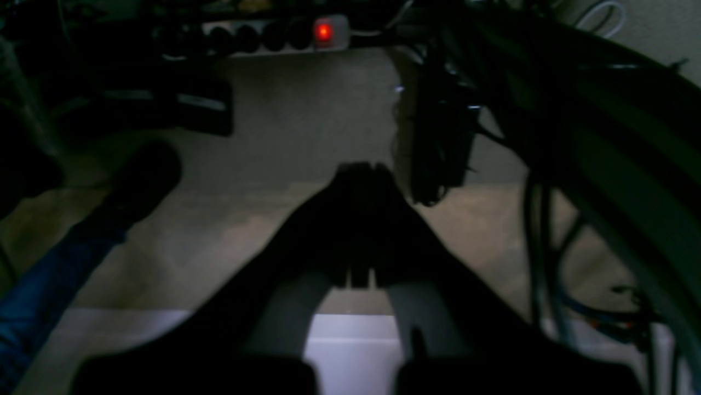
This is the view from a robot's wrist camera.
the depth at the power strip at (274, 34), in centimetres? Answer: 46.1 centimetres
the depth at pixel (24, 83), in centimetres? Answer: 49.7 centimetres
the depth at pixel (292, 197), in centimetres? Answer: 78.4 centimetres
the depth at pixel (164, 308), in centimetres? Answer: 114.7 centimetres
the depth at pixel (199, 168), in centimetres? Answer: 74.4 centimetres
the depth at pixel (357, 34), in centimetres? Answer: 47.7 centimetres
